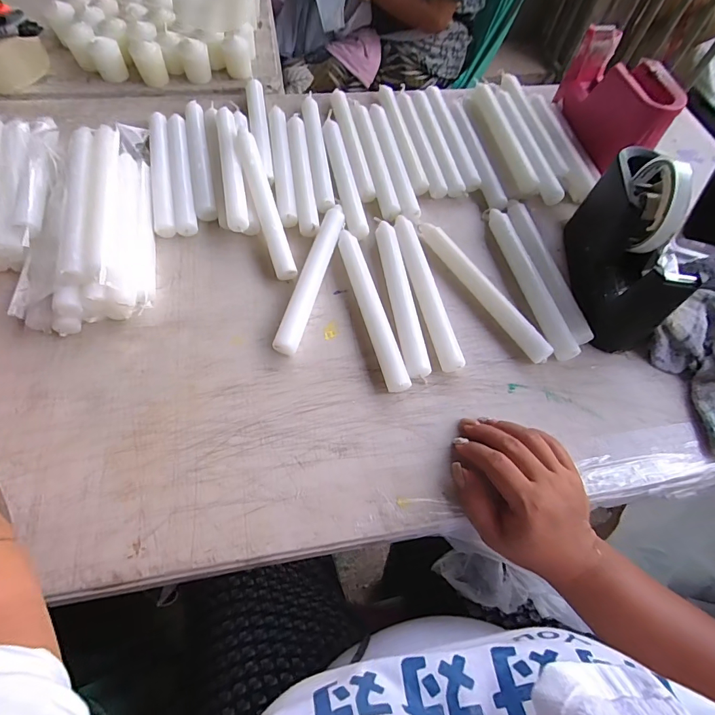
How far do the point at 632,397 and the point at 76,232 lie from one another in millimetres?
537

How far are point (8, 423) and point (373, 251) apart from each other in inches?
14.68

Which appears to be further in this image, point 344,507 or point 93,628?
point 93,628

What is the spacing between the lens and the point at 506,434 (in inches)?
13.25

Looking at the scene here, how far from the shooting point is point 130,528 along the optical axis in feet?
1.036

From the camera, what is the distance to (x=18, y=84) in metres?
0.557

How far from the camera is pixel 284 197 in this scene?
1.560ft

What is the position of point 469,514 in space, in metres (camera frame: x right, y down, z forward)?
(0.090, 0.126, 0.333)

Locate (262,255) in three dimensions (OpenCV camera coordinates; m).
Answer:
(-0.102, -0.109, 0.445)

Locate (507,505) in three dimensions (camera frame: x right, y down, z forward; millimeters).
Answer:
(114, 112, 317)

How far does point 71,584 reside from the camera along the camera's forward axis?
29.7 centimetres

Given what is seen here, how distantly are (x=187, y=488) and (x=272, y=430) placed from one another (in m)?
0.079

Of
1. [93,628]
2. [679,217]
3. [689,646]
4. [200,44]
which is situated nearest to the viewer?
[689,646]

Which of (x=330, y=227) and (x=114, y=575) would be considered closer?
(x=114, y=575)

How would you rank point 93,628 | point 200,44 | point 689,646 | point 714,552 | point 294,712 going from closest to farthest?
point 294,712 < point 689,646 < point 714,552 < point 200,44 < point 93,628

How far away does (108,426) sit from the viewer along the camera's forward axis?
350mm

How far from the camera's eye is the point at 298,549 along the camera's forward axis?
32.0cm

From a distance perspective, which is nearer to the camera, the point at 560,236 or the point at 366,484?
the point at 366,484

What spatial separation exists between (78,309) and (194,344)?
0.101 metres

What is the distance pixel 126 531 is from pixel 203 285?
0.773 feet

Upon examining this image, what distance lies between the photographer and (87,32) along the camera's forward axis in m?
0.542

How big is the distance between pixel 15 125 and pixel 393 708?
2.113ft

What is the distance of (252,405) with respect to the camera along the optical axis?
0.368 meters
